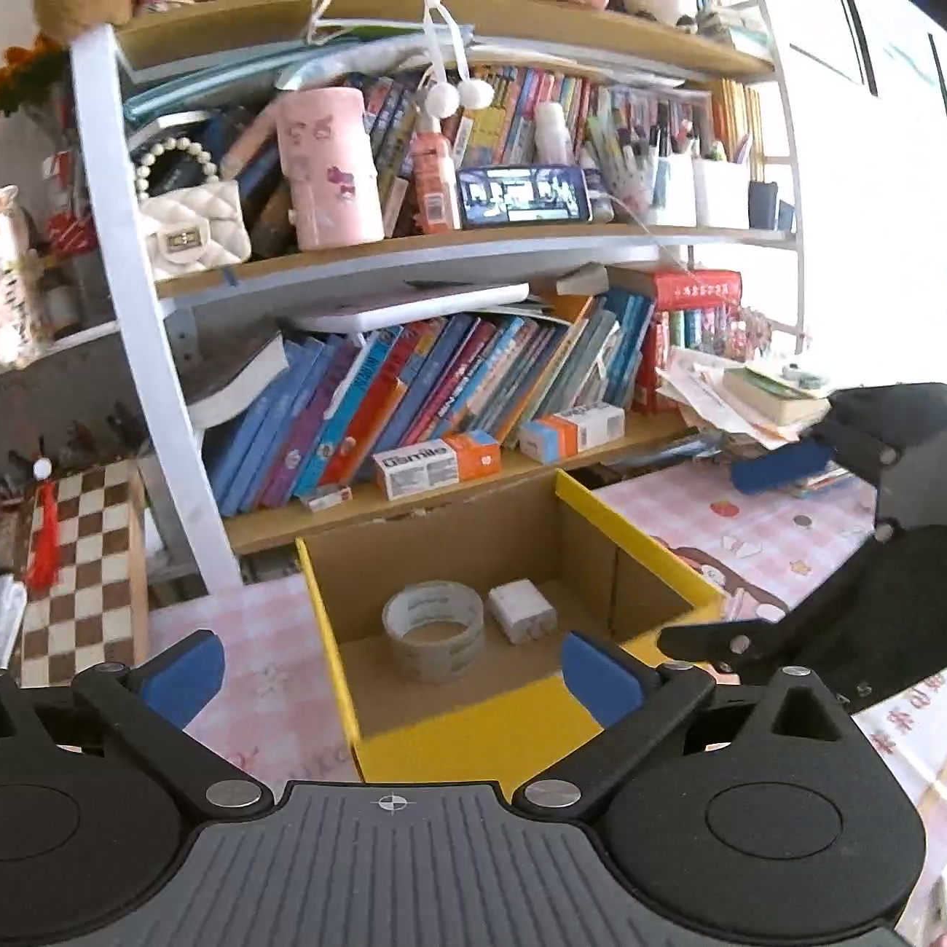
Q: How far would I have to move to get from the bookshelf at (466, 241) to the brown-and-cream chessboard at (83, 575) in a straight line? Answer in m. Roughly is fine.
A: 0.51 m
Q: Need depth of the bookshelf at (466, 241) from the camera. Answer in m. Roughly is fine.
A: 0.52 m
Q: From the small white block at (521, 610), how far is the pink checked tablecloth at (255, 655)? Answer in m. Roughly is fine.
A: 0.24 m
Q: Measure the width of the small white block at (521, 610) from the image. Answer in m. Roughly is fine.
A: 0.05 m
